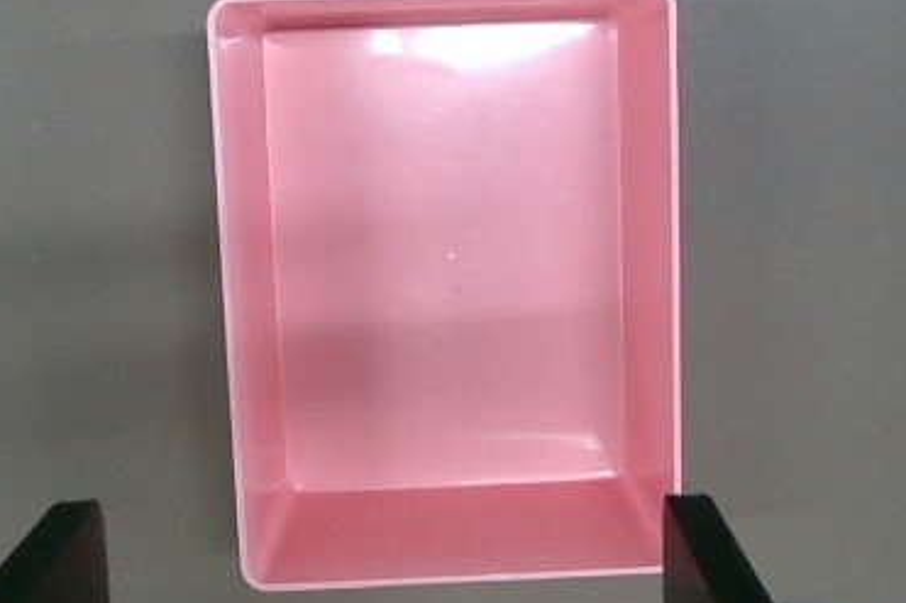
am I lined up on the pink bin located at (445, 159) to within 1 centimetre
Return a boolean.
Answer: False
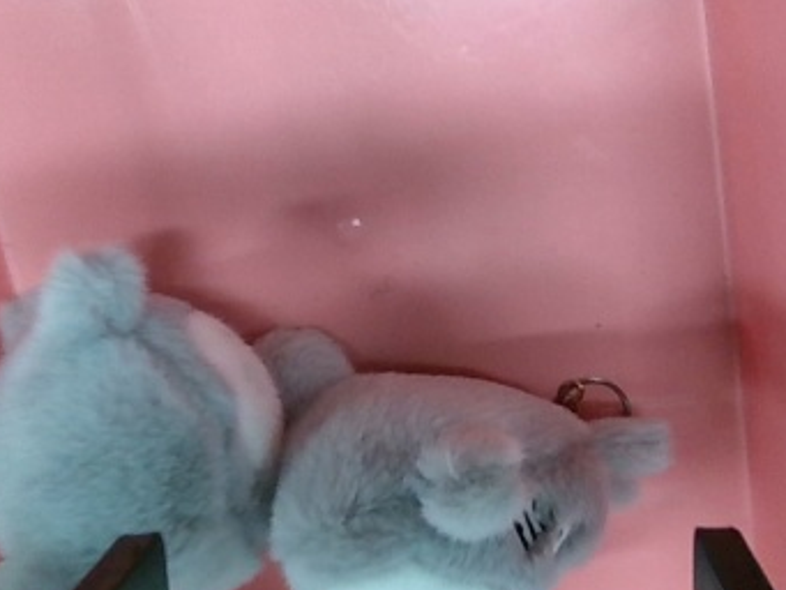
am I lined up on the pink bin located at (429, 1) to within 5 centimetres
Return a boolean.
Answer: False
